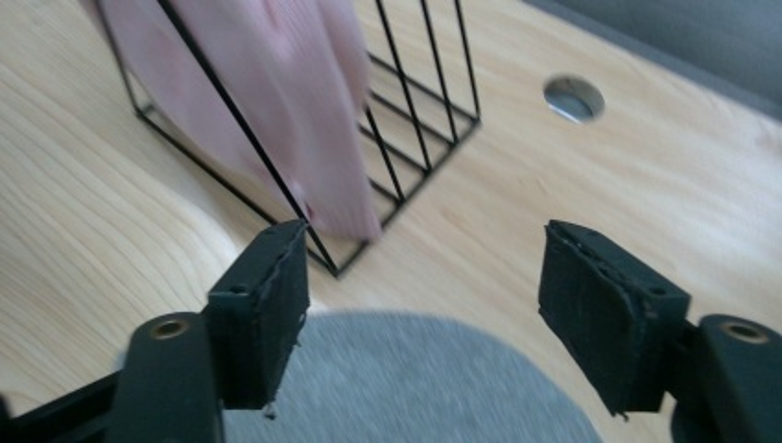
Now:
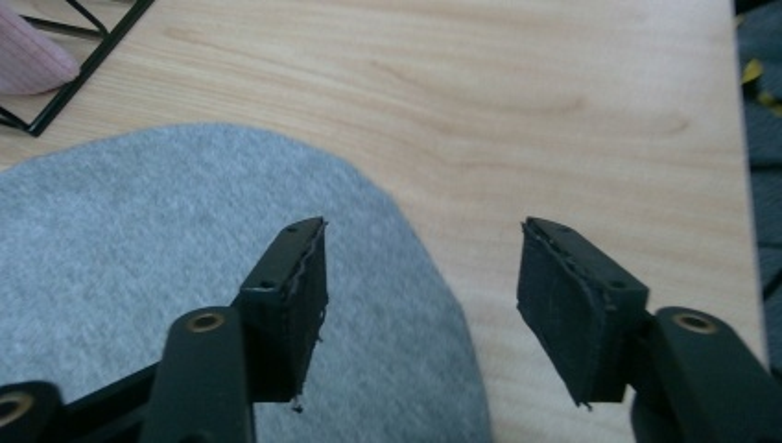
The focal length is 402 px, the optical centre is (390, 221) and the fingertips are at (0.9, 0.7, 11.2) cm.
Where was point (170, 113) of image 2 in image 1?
[442, 299]
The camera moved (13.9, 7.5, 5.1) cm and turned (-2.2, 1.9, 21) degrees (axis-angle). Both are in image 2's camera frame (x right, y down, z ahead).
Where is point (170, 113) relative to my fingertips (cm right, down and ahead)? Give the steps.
In image 1: (442, 299)
Lens distortion: small
Corrected for the turn = (442, 299) rotated by (2.2, -1.9, -21) degrees = (450, 262)
Parallax in x = 450 - 170 = 280 px
Pixels from centre = 450 - 390 = 60 px
Depth = (focal length × move right - pixels from centre × move ahead) / parallax = (402 × 13.9 - 60 × 5.1) / 280 = (5587.8 - 306) / 280 = 5281.8 / 280 = 18.9 cm
Right of the camera = (x - centre x) × depth / focal length = (170 - 390) × 18.9 / 402 = -10.3 cm
Down from the camera = (y - centre y) × depth / focal length = (113 - 221) × 18.9 / 402 = -5.1 cm
From the fingertips = (right, down, depth) - fingertips = (-10.3, -5.1, 18.9) - (0.9, 0.7, 11.2) = (-11.2, -5.8, 7.7) cm
Is that point where the fingertips would close? no
